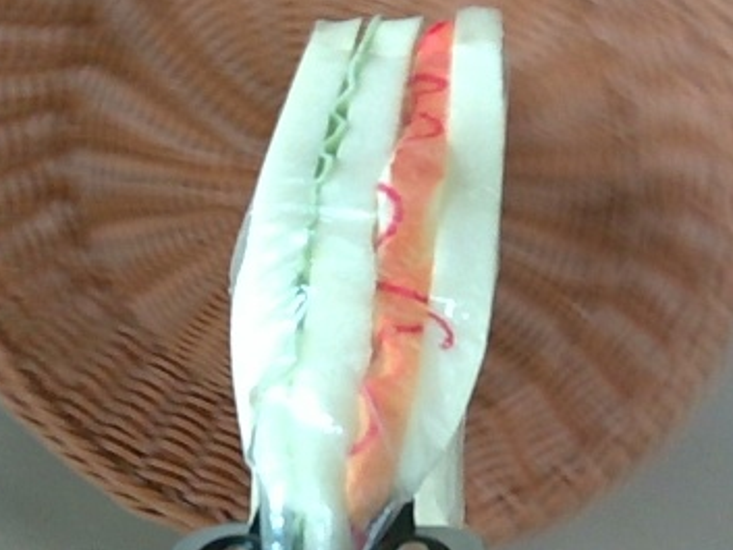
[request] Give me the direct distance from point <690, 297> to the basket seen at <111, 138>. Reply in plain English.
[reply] My estimate is 226 millimeters.
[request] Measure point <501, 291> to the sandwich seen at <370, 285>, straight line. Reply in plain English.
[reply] Estimated: 185 millimeters.
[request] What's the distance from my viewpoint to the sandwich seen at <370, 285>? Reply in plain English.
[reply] 138 millimeters.
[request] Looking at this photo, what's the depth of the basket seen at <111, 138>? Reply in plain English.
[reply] That's 320 millimeters.
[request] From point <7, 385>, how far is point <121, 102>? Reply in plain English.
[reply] The distance is about 115 millimeters.
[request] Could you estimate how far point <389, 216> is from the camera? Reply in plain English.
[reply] 143 millimeters, roughly.
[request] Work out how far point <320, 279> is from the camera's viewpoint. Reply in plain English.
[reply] Somewhere near 138 millimeters.
